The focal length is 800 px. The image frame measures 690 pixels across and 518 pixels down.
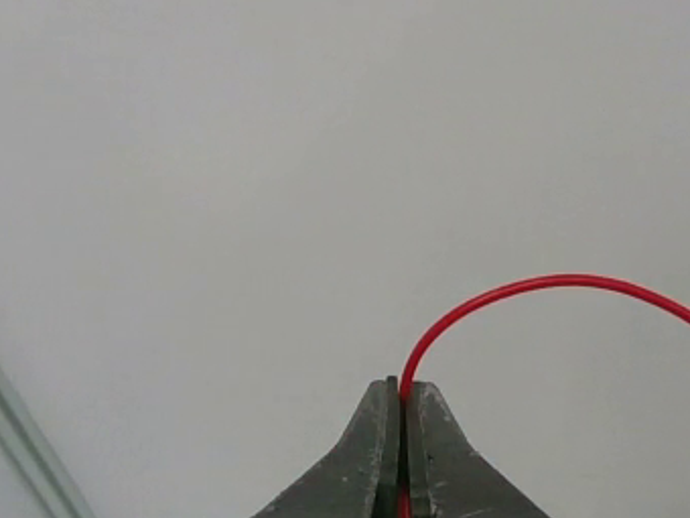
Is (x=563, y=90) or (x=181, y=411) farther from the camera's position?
(x=181, y=411)

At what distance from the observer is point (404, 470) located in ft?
0.328

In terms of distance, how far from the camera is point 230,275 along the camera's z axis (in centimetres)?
49.9

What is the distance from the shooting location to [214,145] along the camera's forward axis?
0.446 meters

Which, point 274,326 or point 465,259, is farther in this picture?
point 274,326

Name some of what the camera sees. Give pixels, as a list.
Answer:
- red wire [628, 289]

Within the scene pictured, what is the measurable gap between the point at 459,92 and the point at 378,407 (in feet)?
0.817

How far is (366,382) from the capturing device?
19.18 inches

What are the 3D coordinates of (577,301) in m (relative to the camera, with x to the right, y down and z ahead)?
(0.111, 0.020, 0.375)

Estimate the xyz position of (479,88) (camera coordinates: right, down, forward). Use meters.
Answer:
(0.058, -0.074, 0.344)

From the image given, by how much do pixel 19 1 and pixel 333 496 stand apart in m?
0.452

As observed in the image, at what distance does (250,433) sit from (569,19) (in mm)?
389

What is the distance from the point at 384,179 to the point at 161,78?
0.138 m

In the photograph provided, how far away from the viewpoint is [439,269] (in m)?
0.409

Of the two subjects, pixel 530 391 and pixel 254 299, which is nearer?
pixel 530 391

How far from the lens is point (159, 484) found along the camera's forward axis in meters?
0.707

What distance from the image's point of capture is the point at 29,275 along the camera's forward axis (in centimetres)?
62.4

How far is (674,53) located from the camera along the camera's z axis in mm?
295
